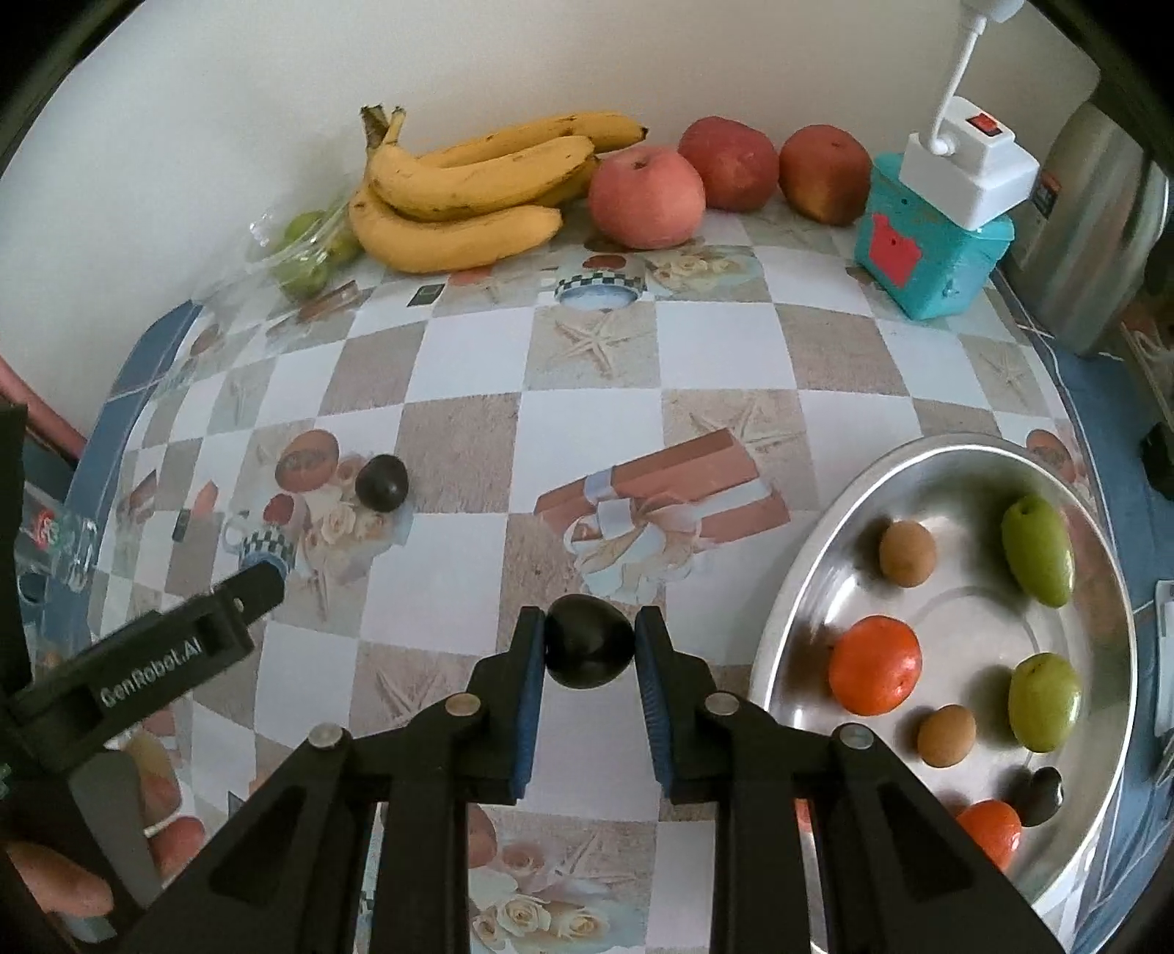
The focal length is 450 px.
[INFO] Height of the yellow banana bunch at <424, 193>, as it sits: 7.7 centimetres
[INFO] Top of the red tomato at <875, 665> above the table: 3.0 centimetres
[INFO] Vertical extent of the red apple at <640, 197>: 5.6 centimetres
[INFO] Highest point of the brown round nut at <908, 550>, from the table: 2.1 centimetres
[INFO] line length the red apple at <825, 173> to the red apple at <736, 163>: 6.5 centimetres
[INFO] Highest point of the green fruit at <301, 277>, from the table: 4.0 centimetres
